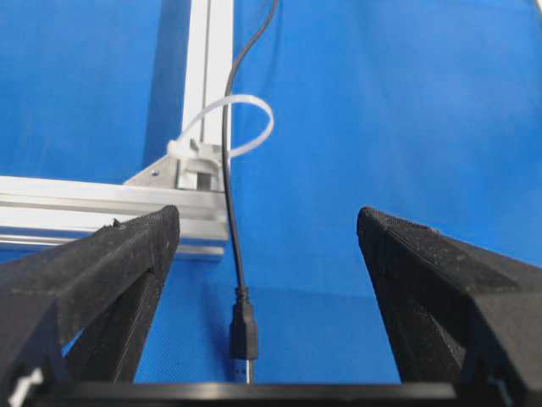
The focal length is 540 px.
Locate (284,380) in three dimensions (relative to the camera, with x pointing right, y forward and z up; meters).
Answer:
(0.012, 0.288, -0.096)

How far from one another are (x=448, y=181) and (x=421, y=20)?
173mm

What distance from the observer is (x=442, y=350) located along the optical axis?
0.116 metres

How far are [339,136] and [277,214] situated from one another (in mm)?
84

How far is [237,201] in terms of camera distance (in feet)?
1.124

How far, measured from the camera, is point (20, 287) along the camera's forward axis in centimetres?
8.3

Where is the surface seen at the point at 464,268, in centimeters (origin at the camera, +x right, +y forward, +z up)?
(3.6, 9.6, -1.2)

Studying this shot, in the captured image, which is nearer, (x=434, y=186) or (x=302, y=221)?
(x=302, y=221)

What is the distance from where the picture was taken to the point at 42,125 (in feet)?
1.125

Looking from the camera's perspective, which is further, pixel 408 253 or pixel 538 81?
pixel 538 81

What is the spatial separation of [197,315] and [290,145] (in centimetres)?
13.9

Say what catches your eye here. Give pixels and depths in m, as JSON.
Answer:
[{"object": "plug", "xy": [243, 330], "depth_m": 0.276}]

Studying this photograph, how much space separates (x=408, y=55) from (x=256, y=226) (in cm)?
21.8

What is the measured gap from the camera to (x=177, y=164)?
315 millimetres

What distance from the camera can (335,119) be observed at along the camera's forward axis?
395 millimetres

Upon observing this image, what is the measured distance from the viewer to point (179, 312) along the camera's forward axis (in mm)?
298

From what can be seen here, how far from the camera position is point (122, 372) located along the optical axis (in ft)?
0.385

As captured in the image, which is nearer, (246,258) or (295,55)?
(246,258)
